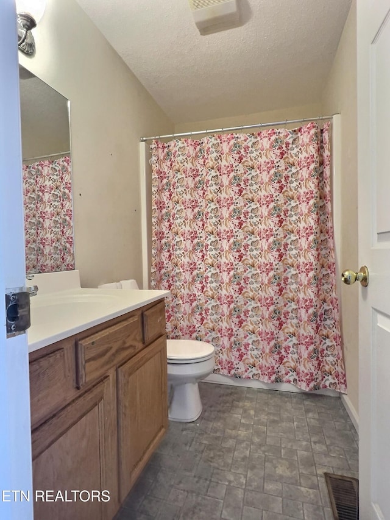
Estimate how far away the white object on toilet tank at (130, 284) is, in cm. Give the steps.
Edges: (120, 284), (137, 284)
Actual span ≈ 12.0 cm
Apparent span = 137 - 120 = 17 px
Focal length ≈ 260 px
Distance = focal length * actual span / apparent span = 260 * 12.0 / 17 = 183.5 cm
